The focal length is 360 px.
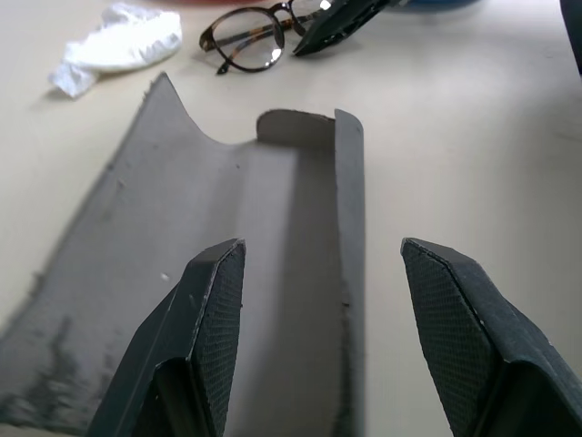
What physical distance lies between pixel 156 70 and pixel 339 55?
0.433ft

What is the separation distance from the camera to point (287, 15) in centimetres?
29.5

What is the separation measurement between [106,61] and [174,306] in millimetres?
237

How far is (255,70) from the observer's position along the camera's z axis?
252 millimetres

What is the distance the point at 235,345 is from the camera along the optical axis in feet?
0.293

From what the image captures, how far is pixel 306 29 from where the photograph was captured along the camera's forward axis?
0.272 m

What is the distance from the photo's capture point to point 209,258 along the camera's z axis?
8.1 cm

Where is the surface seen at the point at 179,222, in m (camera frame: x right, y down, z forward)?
(-0.052, 0.001, 0.170)

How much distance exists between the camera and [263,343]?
13.1 centimetres

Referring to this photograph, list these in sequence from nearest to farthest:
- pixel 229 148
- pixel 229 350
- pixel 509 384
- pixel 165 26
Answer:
1. pixel 509 384
2. pixel 229 350
3. pixel 229 148
4. pixel 165 26

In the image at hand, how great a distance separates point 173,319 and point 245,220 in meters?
0.108

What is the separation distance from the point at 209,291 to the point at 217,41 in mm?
257

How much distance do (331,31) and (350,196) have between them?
172 millimetres

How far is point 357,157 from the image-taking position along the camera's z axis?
6.04 inches

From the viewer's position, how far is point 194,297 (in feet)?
0.226

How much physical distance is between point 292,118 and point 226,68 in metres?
0.103

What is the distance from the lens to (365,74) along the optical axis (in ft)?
0.822

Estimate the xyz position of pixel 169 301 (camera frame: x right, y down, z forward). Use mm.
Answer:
(-23, 16, 69)

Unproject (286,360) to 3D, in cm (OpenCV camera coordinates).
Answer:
(-0.1, 4.8, 12.5)

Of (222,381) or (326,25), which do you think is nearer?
(222,381)

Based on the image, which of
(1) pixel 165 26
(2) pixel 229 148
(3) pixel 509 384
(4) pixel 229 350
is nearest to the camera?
(3) pixel 509 384

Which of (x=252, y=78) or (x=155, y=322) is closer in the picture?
(x=155, y=322)

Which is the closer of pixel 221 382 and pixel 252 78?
pixel 221 382
